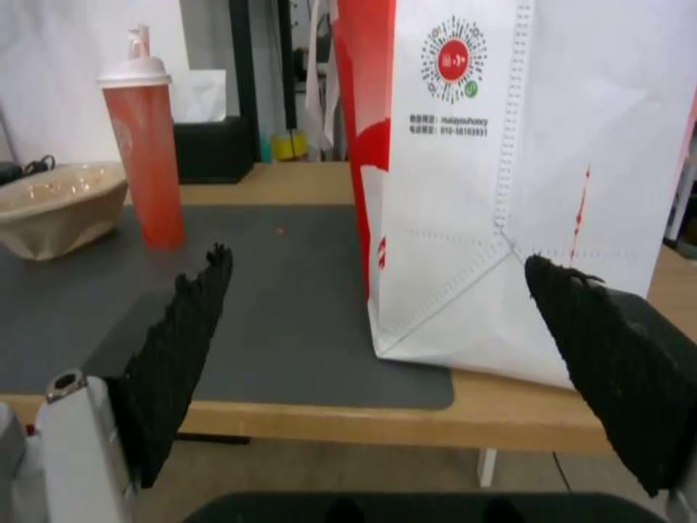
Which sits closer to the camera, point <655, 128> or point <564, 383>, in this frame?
Point <655, 128>.
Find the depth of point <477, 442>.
30.1 cm.
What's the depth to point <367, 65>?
28.9 cm.
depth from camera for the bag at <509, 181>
25.9 cm.
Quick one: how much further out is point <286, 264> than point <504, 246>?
20.9 cm.
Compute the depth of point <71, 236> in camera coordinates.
50.3 cm.
